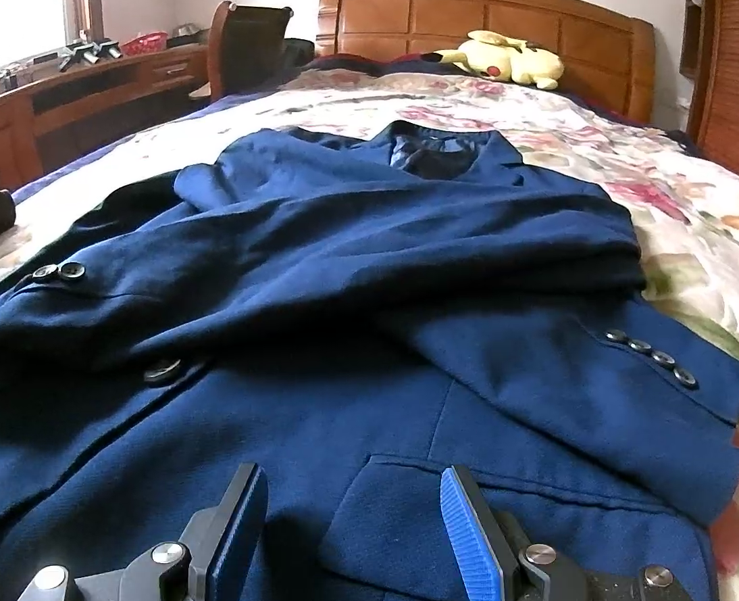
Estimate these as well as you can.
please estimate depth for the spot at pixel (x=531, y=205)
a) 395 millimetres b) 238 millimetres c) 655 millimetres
b
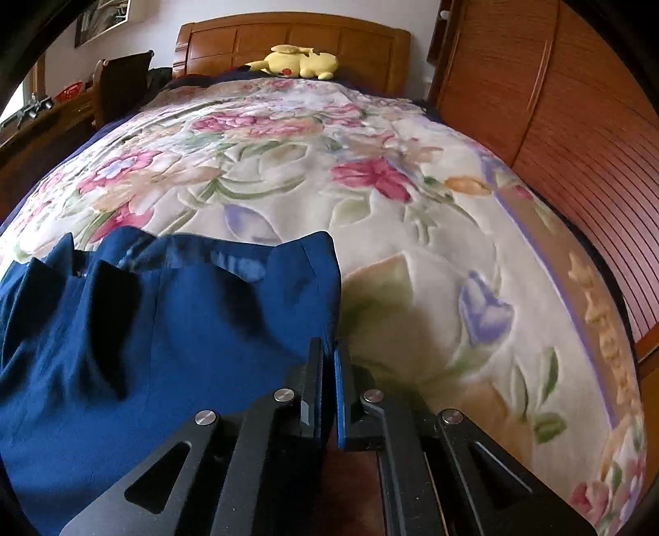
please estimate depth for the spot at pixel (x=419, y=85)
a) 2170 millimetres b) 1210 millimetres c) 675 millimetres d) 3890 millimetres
b
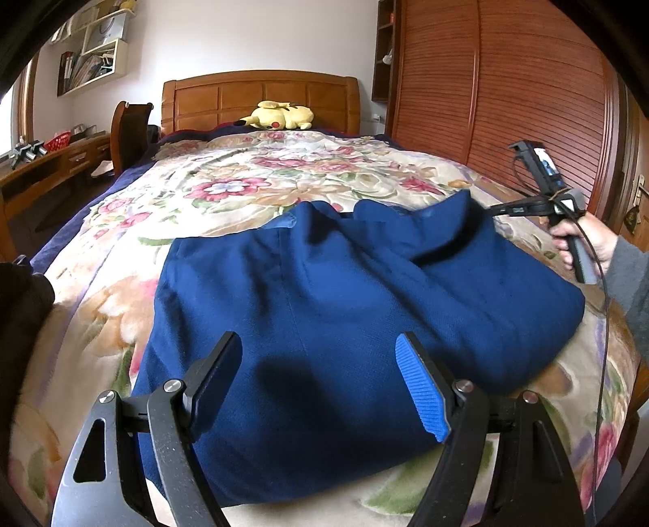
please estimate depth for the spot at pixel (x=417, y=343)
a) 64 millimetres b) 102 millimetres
b
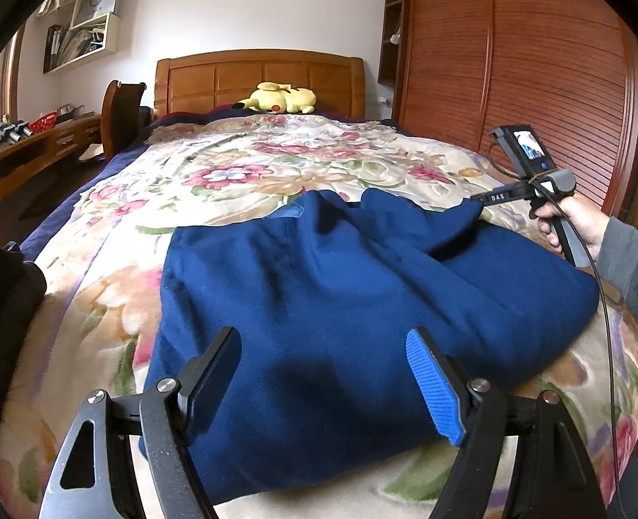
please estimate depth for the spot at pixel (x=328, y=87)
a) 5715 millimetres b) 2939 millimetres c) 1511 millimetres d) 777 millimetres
c
